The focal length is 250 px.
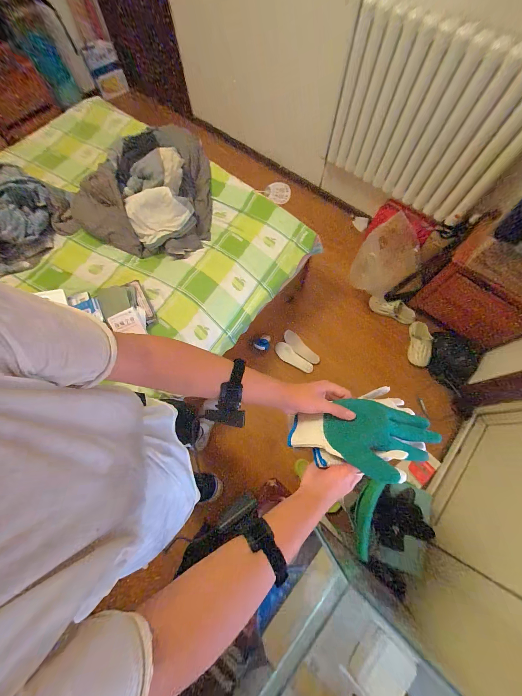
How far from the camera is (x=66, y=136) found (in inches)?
49.96

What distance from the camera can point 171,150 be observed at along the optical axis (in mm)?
1067

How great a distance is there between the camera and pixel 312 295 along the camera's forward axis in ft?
5.052

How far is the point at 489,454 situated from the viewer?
119.7 centimetres

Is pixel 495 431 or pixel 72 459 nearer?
pixel 72 459

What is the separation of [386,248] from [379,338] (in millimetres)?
537

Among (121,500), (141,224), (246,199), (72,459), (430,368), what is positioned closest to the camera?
(72,459)

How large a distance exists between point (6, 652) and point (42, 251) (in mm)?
1349

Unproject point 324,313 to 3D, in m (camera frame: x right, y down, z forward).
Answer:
(0.396, -0.219, 1.590)

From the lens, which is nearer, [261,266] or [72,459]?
[72,459]

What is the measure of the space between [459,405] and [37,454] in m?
1.688

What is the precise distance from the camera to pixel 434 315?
1.420 metres

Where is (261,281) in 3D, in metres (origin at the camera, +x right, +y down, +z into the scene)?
(0.003, -0.313, 1.195)

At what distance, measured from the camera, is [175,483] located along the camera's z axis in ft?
1.923

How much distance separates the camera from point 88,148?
4.211ft

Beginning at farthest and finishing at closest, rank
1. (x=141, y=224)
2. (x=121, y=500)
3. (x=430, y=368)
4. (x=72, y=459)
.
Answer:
(x=430, y=368)
(x=141, y=224)
(x=121, y=500)
(x=72, y=459)

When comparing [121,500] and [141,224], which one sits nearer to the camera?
[121,500]

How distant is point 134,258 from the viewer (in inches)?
46.49

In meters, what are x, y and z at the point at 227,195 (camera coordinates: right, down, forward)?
(-0.164, -0.746, 1.239)

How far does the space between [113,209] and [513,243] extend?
1674 millimetres

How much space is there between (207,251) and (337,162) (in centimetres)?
99.8

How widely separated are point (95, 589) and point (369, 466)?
380 mm

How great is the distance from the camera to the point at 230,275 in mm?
1195
